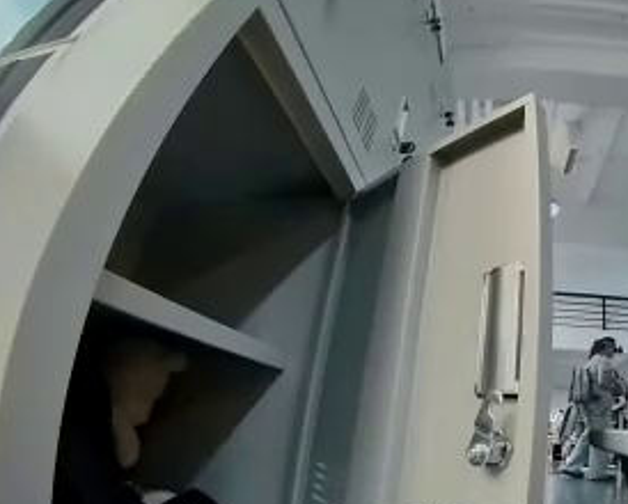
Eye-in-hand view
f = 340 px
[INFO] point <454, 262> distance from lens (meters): 0.26
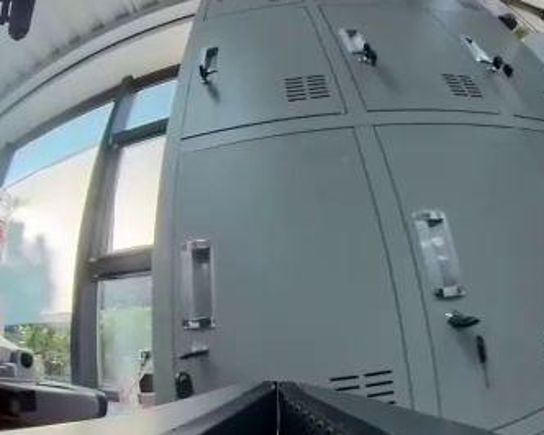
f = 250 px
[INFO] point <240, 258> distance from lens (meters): 0.29
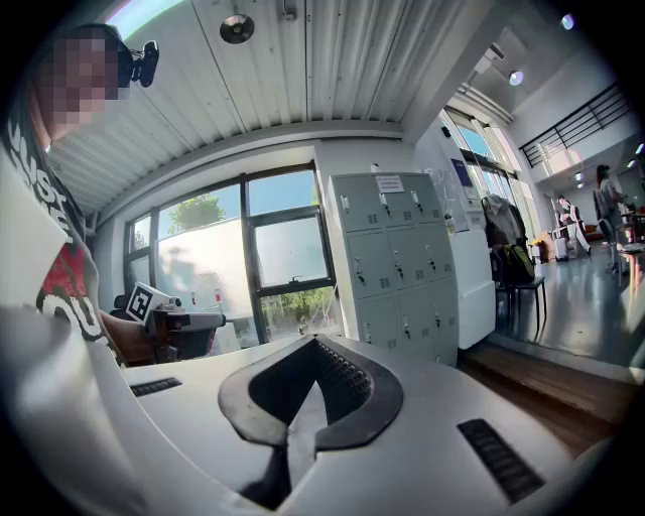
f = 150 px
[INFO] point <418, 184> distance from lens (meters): 1.08
